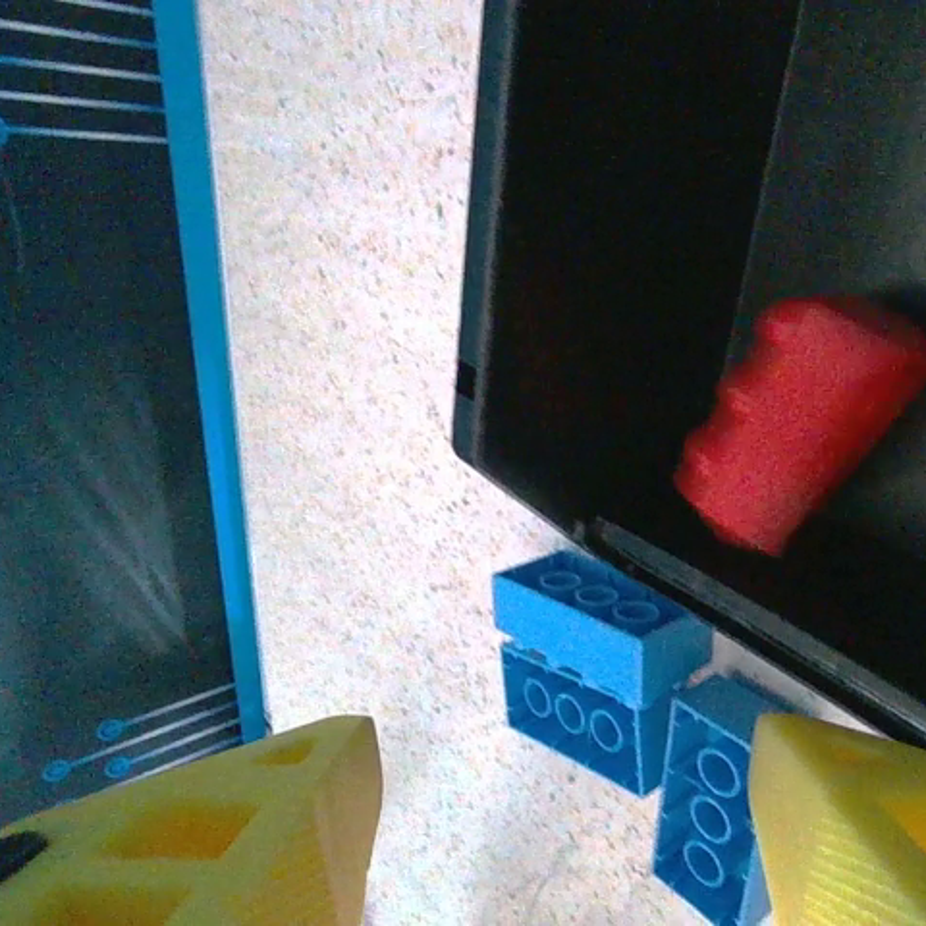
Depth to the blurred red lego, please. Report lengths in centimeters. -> 14.2 centimetres.
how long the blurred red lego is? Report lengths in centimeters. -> 5.4 centimetres.
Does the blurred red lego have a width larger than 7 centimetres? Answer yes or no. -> No.
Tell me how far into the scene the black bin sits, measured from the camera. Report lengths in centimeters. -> 14.4 centimetres.
